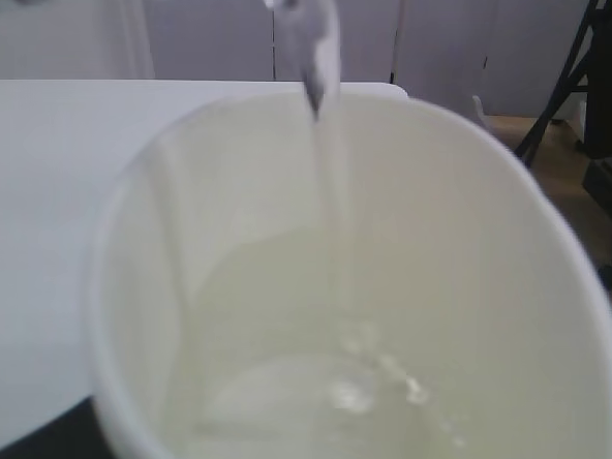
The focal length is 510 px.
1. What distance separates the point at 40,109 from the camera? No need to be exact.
Depth: 53 centimeters.
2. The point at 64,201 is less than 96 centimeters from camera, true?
Yes.
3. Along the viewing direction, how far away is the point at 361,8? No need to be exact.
145 centimeters.
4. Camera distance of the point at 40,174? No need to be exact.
Depth: 44 centimeters.
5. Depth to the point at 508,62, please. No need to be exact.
Roughly 167 centimeters.
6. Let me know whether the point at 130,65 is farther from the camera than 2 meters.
No.
